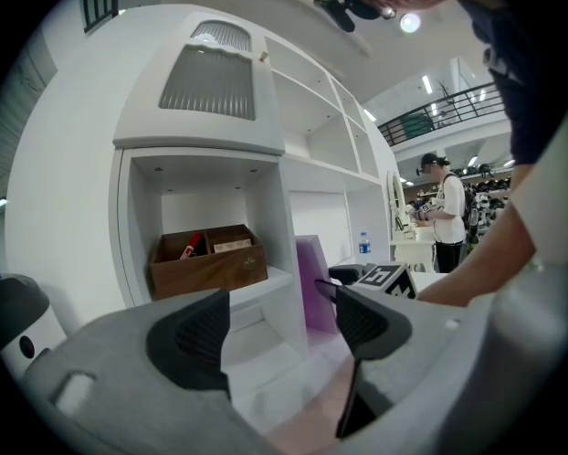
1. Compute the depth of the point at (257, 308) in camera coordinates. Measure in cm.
Its depth is about 46 cm.
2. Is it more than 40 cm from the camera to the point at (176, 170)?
no
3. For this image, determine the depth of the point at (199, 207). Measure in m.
Its depth is about 0.37 m.
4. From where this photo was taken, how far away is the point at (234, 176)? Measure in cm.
30 cm from the camera.
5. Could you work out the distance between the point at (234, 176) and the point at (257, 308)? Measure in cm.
Around 44 cm, point to point.
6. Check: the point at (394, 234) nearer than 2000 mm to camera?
yes
